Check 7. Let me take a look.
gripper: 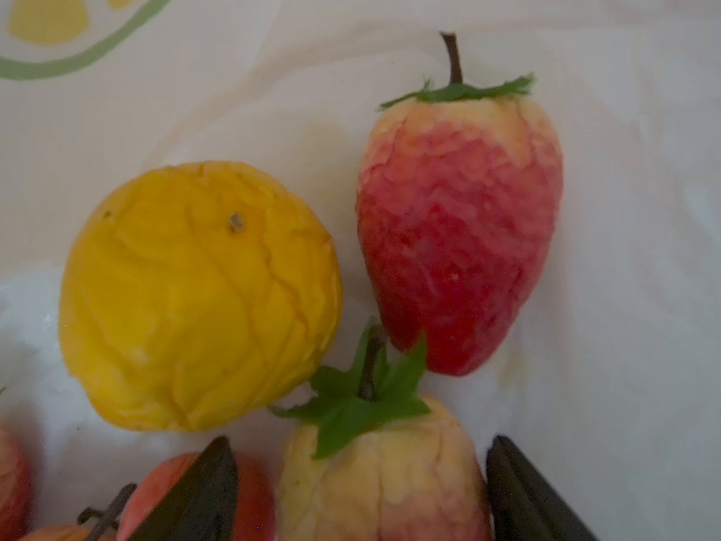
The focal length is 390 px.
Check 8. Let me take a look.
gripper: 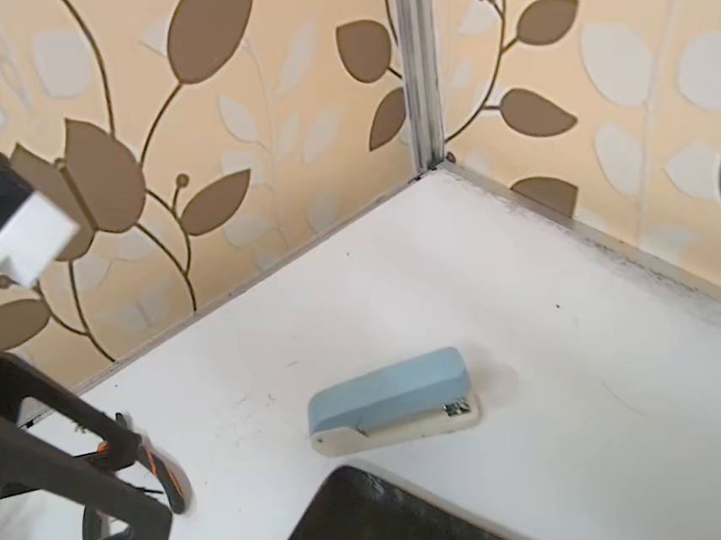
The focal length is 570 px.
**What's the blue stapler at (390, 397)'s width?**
The blue stapler at (390, 397) is approximately 6.9 centimetres in width.

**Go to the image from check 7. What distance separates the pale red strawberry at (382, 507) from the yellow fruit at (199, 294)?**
In the real scene, the pale red strawberry at (382, 507) and the yellow fruit at (199, 294) are separated by 5.3 centimetres, point to point.

